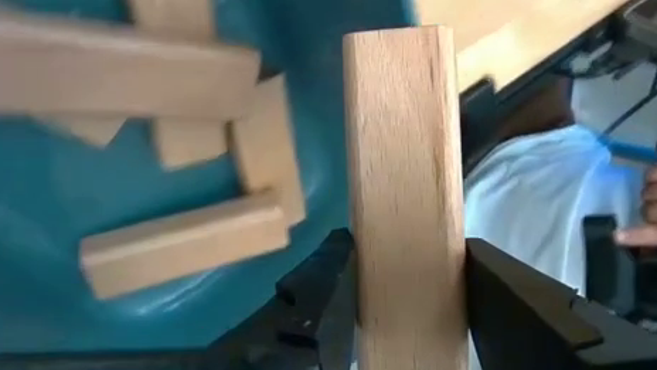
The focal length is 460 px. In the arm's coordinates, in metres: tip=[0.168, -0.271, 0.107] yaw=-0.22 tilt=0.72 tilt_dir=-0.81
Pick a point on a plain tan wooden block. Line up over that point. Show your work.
Plain tan wooden block: pixel (398, 61)
Spot straight below the gripper: (248, 97)
Gap right in the picture ≈ 0.007 m
Gap up in the picture ≈ 0.043 m
Picture right, in the arm's axes = (cos(yaw), sin(yaw)) = (cos(-0.22), sin(-0.22)) = (0.976, -0.218)
Picture up, in the arm's axes = (-sin(yaw), cos(yaw)) = (0.218, 0.976)
Move = gap right * picture right + gap up * picture up = 0.007 * (0.976, -0.218) + 0.043 * (0.218, 0.976) = (0.016, 0.040) m
Target = tip + move = (0.168, -0.271) + (0.016, 0.040) = (0.184, -0.231) m
Distance to move = sqrt(0.016^2 + 0.040^2) = 0.043 m
Lined up already (within 0.02 m)? 0.043 >= 0.02, so no
